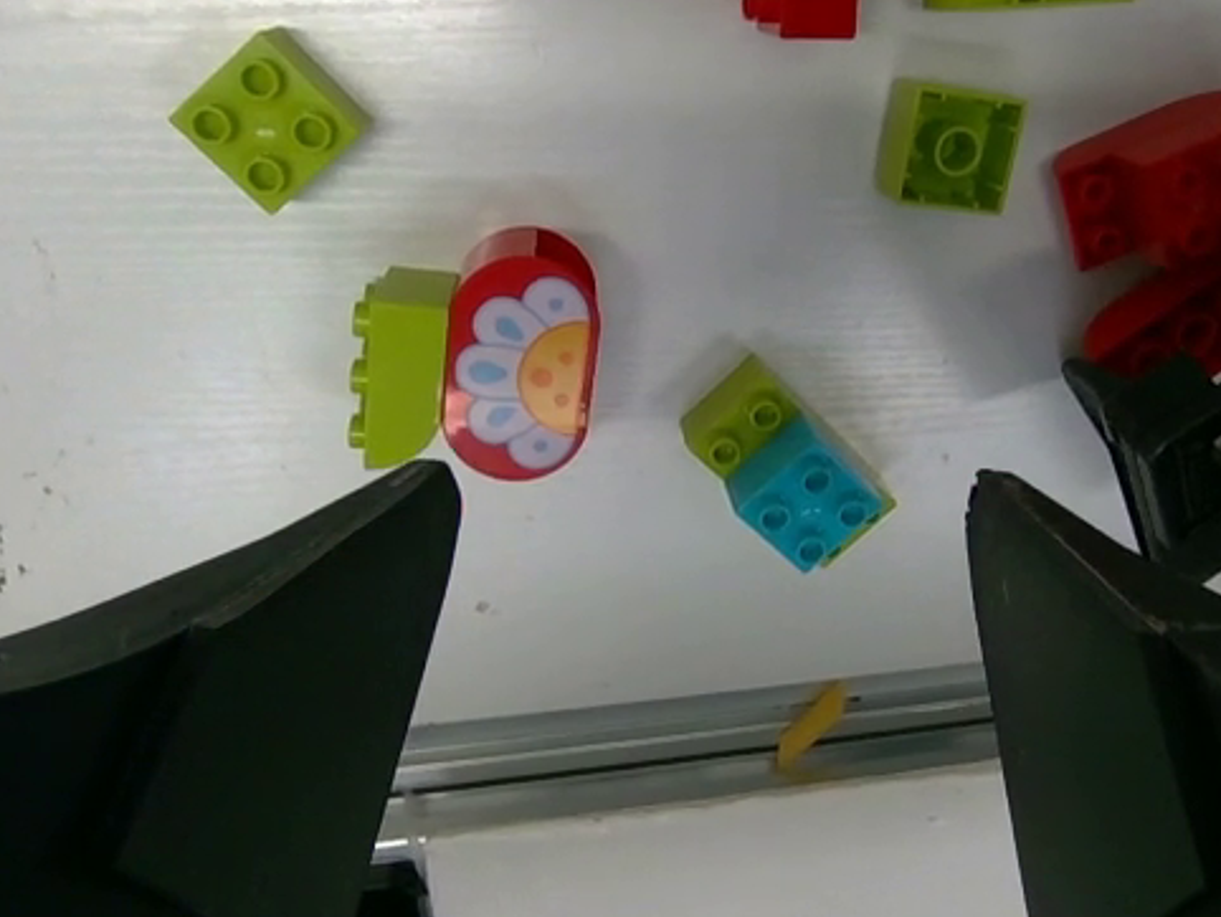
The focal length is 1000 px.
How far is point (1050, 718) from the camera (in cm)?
10.6
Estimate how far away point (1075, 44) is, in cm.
28.3
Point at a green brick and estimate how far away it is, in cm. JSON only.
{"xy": [269, 120], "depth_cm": 23.8}
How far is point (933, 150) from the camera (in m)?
0.27
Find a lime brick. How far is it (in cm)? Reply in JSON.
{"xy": [398, 317], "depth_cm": 24.9}
